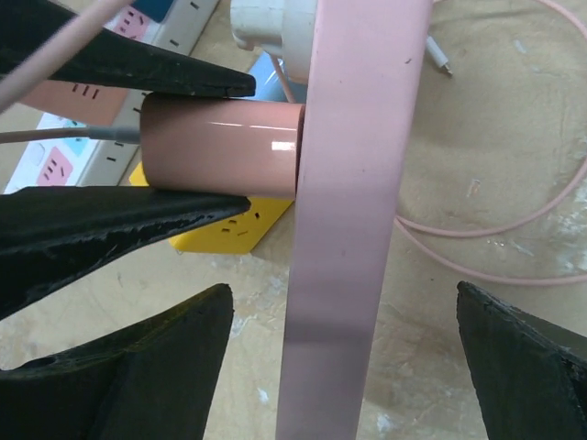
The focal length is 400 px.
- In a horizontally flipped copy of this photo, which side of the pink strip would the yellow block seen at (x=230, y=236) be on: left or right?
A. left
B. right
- B
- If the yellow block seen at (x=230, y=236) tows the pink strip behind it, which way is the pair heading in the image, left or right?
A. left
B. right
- A
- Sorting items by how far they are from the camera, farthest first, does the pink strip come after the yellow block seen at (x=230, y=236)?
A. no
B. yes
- B
